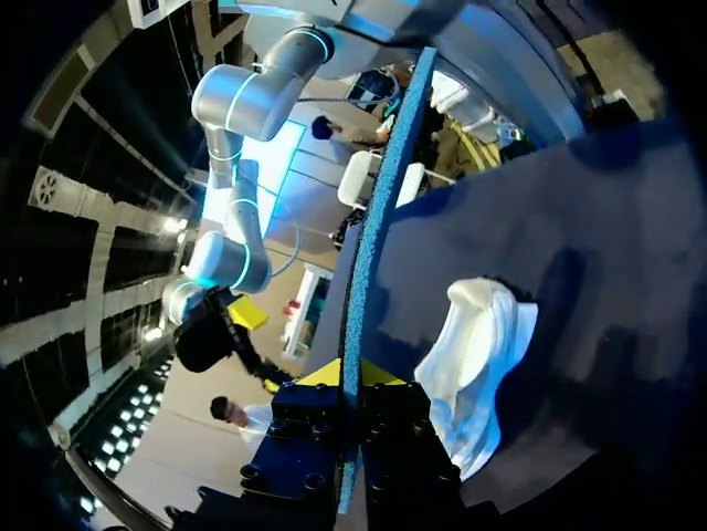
Between point (175, 147) and point (266, 301), what's closest to the camera? Tell me briefly.
Point (266, 301) is nearer.
Depth-wise, point (507, 274) or point (443, 280): which comes first? Tell me briefly.
That's point (507, 274).
I want to know how far point (464, 162) is from the camera. Use meters. Tell me briefly.
The depth is 1.570m.
Find the distance between point (218, 258) and the camera. Use meters. Tell me briefly.
Estimated at 0.398m.
Could you tell me how far apart point (175, 147) and point (266, 301) really are (meters)? Tell me briefly.
Approximately 4.656m.
What's the camera depth reading for point (479, 283) (meters)? Tell me briefly.
0.221m, roughly.
what's the real distance point (464, 162) to point (218, 258)
Use meters. Tell me briefly.
Straight line: 1.853m.
What is the Euclidean distance between point (507, 274) and point (479, 283) (meters)? Tell me briefly.
Estimated: 0.114m.
